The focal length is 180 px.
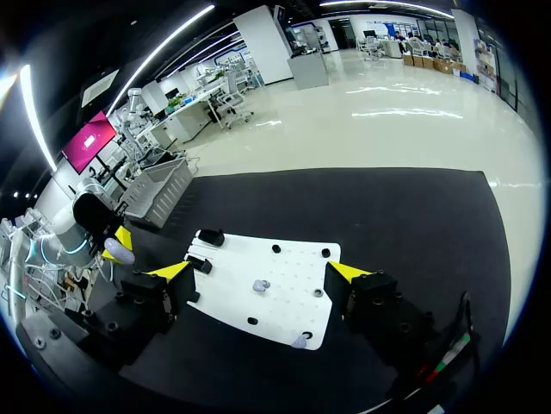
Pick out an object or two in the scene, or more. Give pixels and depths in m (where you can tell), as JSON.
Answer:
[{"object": "earbuds", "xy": [258, 285], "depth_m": 0.228}, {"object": "board", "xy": [294, 306], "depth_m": 0.217}, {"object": "basket", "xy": [160, 185]}]

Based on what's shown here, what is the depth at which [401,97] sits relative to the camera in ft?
6.118

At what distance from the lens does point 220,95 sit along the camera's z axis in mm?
3158

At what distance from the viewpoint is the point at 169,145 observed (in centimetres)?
403.3

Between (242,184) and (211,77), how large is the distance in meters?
5.101

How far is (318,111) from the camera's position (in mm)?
2318

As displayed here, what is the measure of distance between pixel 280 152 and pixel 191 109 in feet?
9.075

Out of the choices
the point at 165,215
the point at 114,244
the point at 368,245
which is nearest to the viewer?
the point at 114,244

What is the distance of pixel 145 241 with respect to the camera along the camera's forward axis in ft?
1.497

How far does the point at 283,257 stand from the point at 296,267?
29mm

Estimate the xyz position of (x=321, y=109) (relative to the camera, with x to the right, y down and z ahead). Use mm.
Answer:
(830, -1357, 2347)

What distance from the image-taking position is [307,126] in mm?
2130

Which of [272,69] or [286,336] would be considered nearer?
[286,336]

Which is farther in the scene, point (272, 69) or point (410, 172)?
point (272, 69)

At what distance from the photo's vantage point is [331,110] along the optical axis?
2208 mm

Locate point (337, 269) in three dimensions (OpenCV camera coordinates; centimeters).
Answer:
(3.9, 3.7, 9.0)

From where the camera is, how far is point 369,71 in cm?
303.3

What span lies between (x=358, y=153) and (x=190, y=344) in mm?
1745
